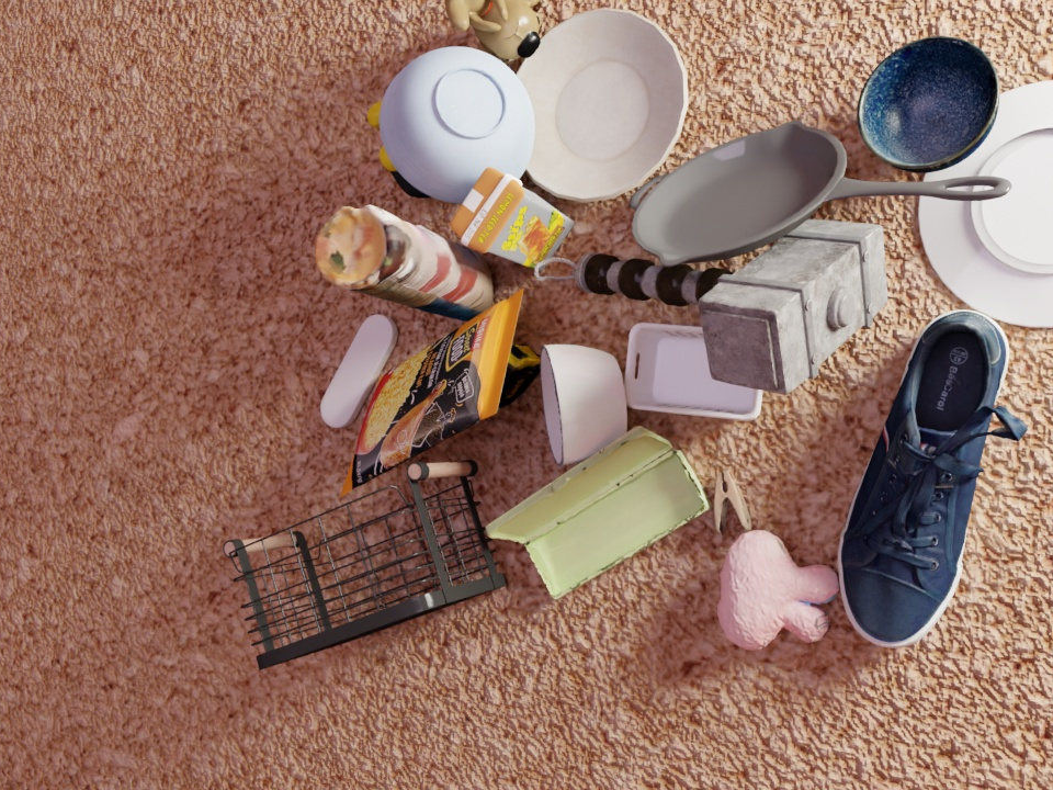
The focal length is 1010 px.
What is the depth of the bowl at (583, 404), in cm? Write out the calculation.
Endpoints: (576, 344), (576, 462)
Physical size ≈ 11.1 cm
Size in the image = 462 - 344 = 118 px
Distance = focal length · physical size / size in the image = 1010 · 11.1 / 118 = 95.0 cm
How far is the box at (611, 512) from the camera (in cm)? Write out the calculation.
Endpoints: (531, 558), (687, 459)
Physical size ≈ 17.6 cm
Size in the image = √((687 - 531)² + (558 - 459)²) = 185 px
Distance = focal length · physical size / size in the image = 1010 · 17.6 / 185 = 96.1 cm
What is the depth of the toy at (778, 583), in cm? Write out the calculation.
Endpoints: (720, 589), (839, 589)
Physical size ≈ 10.6 cm
Size in the image = 839 - 720 = 119 px
Distance = focal length · physical size / size in the image = 1010 · 10.6 / 119 = 90.0 cm
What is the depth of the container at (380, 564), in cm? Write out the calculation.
Endpoints: (243, 605), (482, 521)
Physical size ≈ 24.9 cm
Size in the image = √((482 - 243)² + (605 - 521)²) = 253 px
Distance = focal length · physical size / size in the image = 1010 · 24.9 / 253 = 99.4 cm
